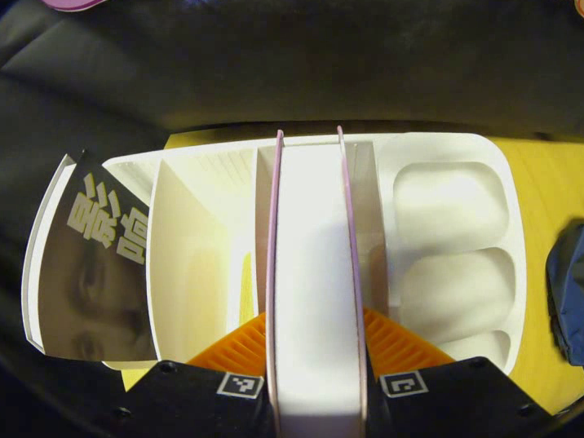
Going straight from the pink-covered book at pixel 315,280 to the dark-covered book at pixel 103,264 covers 154 millimetres.
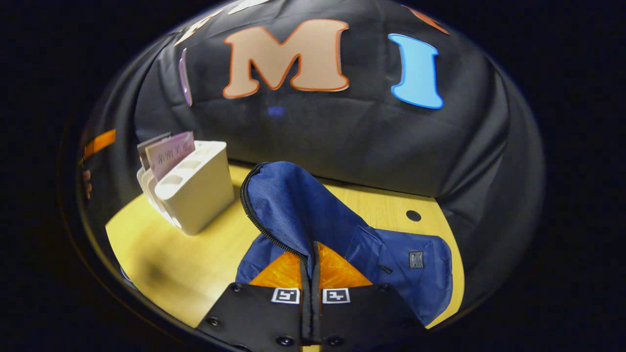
Going straight from the desk at pixel 195,259 to the surface at 331,284 covers 320 millimetres.
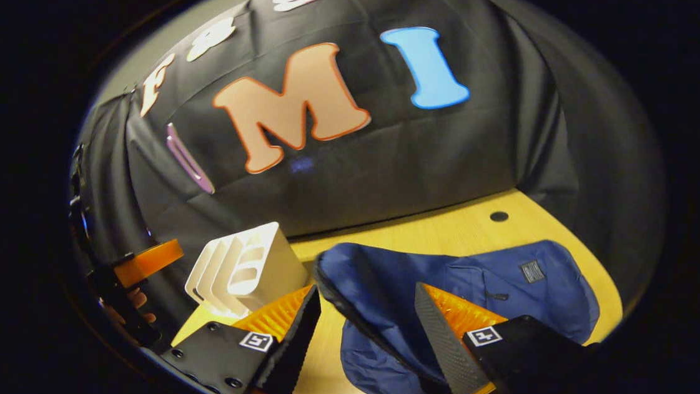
Going straight from the surface at 253,289 to the pale wooden tabletop at pixel 443,230 covers 507 millimetres.
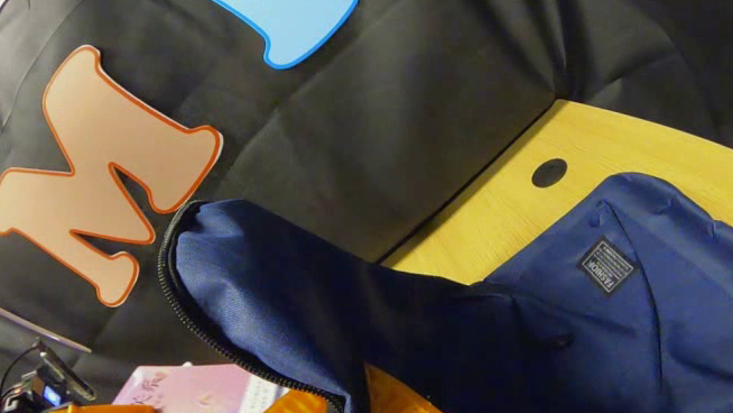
Going straight from the surface at 305,327 to the surface at 226,247 covers 41 millimetres.
